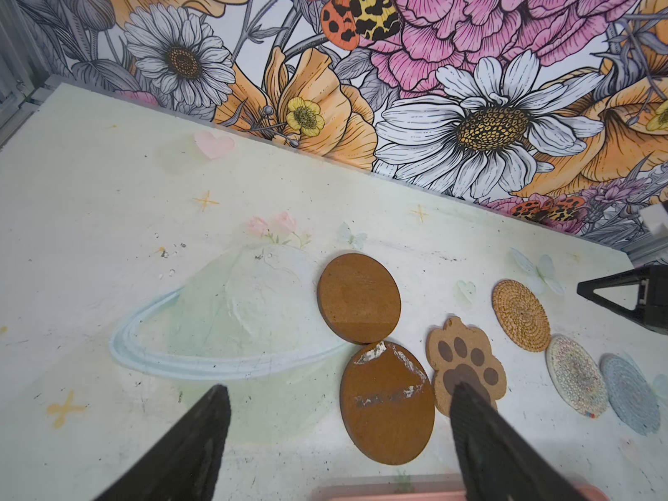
the chipped disc near column 387, row 403 depth from viewpoint ... 301 millimetres
estimated depth of point column 177, row 263 ... 308 millimetres
nearer the camera, point column 247, row 183 or point column 490, row 250 ... point column 247, row 183
depth to point column 525, row 215 ... 593 millimetres
point column 24, row 306 camera distance ... 251 millimetres
point column 598, row 62 distance from lens ... 342 millimetres
depth at point column 56, row 300 ... 260 millimetres
